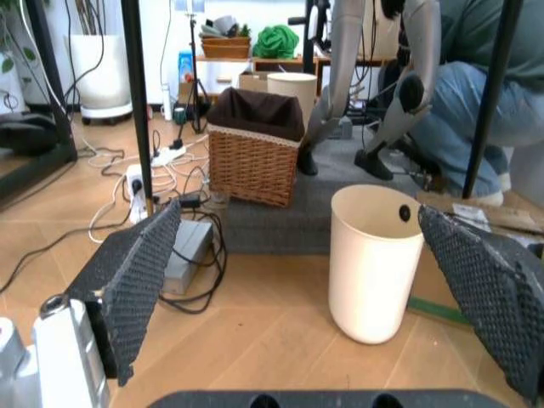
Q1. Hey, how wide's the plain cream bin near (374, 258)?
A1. About 200 mm

